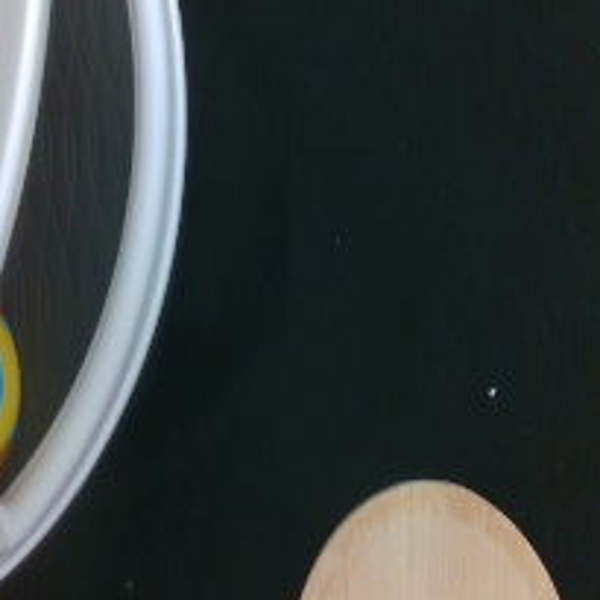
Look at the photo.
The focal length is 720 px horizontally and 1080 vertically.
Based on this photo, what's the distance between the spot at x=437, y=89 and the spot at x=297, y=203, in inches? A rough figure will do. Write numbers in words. Three inches.
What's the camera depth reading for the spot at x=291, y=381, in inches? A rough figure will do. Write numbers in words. Twelve inches.
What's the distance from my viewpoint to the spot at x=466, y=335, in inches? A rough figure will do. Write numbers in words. Twelve inches.
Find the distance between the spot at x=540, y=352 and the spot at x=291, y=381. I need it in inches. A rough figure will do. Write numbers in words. Four inches.
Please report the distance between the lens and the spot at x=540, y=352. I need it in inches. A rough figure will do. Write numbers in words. Twelve inches.
